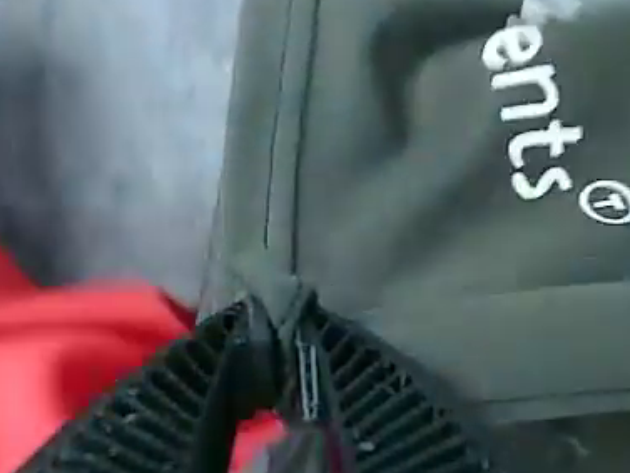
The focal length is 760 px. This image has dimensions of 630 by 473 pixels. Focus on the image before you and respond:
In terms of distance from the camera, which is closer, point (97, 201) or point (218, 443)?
point (218, 443)

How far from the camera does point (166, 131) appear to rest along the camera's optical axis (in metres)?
0.196

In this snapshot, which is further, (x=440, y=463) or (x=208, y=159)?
(x=208, y=159)

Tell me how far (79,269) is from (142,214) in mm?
22

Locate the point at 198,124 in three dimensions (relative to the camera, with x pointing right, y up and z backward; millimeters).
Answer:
(-30, 29, -196)

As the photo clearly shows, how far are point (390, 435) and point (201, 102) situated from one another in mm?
123

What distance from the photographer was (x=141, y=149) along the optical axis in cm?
19.7

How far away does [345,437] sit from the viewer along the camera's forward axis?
0.317ft

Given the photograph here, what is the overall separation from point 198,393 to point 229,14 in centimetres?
12.0

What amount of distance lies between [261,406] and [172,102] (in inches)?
3.92

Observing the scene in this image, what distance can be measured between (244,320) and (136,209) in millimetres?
83

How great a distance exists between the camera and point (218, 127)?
0.196m

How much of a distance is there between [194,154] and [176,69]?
23 millimetres

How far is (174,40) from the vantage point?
197 mm

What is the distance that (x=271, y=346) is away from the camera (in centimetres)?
12.3

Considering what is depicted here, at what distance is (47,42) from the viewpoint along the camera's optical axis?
19.8cm

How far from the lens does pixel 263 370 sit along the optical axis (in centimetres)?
12.2

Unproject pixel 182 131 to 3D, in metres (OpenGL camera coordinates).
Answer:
(-0.034, 0.027, -0.196)

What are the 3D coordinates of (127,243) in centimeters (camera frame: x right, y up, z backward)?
(-4.8, -0.2, -19.7)

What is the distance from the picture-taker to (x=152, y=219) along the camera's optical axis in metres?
0.197
